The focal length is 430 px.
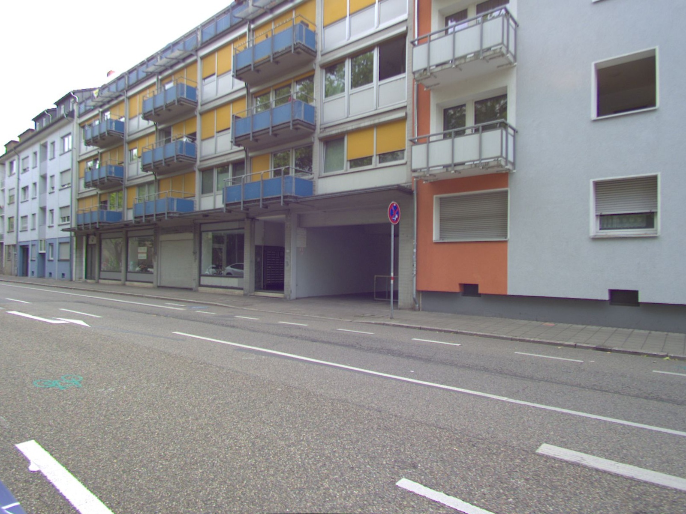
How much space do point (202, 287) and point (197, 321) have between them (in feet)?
32.6

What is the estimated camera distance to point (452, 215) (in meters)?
12.9

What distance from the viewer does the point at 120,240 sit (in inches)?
1092

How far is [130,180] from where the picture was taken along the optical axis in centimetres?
2558

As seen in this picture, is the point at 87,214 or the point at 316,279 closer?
the point at 316,279

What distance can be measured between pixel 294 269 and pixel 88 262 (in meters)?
20.4

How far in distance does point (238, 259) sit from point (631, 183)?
72.8 feet

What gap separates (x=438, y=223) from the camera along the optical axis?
13.0 m

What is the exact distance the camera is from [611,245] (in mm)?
10251

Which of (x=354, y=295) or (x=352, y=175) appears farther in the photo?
(x=354, y=295)

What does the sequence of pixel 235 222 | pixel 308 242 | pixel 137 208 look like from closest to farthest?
pixel 308 242
pixel 235 222
pixel 137 208

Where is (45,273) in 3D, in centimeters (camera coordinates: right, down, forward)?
(-2525, 135, 3481)

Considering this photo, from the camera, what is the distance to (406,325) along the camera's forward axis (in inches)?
427

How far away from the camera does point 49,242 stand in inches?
1361

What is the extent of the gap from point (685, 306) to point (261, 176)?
41.5 feet

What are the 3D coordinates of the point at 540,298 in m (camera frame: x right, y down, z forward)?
(5.03, 1.03, 11.30)

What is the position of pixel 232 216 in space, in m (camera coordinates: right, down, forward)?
(-5.01, -1.78, 19.14)

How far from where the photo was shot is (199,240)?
2095 cm

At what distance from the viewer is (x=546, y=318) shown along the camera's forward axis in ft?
36.8

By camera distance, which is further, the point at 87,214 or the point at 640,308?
the point at 87,214

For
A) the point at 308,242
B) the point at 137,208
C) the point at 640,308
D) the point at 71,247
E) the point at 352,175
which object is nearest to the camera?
the point at 640,308

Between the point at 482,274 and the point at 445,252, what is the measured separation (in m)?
1.23

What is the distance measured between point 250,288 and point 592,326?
12.7 meters
